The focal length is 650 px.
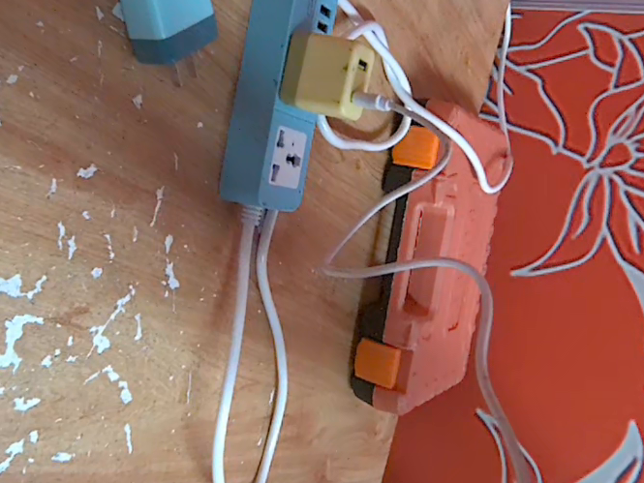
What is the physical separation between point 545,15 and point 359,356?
0.57 meters

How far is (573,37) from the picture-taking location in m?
0.89

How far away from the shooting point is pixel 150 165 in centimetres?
34.5

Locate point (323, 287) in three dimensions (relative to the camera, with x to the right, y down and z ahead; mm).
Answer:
(1, 34, 545)

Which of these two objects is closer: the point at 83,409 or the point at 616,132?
the point at 83,409

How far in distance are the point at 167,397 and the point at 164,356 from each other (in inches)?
1.04

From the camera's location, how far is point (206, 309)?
16.21 inches

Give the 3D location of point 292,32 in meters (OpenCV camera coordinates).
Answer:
(-0.018, -0.118, 0.383)

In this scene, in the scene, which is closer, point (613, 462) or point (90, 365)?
point (90, 365)

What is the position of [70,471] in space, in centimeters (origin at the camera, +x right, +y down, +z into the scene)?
(-13.2, 11.2, 33.9)

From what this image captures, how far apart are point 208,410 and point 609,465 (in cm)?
50.9

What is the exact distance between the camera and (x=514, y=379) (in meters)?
0.80

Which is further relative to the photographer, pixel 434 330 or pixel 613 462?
pixel 613 462

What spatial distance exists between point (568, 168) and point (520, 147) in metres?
0.07

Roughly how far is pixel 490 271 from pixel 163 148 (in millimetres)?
587

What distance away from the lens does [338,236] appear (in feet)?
1.80

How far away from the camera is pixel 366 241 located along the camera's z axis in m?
0.60

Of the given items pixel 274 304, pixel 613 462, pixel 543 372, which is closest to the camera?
pixel 274 304

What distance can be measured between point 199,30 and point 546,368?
2.036ft

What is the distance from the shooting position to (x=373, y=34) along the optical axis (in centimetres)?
51.3

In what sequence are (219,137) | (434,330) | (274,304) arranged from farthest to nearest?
(434,330)
(274,304)
(219,137)

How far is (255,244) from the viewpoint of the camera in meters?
0.44

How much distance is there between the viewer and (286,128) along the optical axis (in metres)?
0.40
